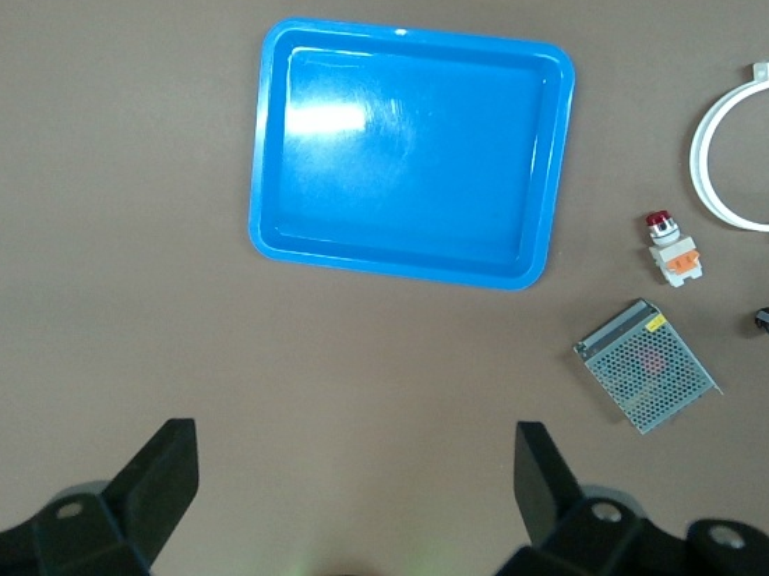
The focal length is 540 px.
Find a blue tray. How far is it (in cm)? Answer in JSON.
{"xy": [411, 144], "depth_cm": 60.8}
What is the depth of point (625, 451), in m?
0.648
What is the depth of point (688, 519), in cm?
65.6
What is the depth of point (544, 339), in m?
0.634
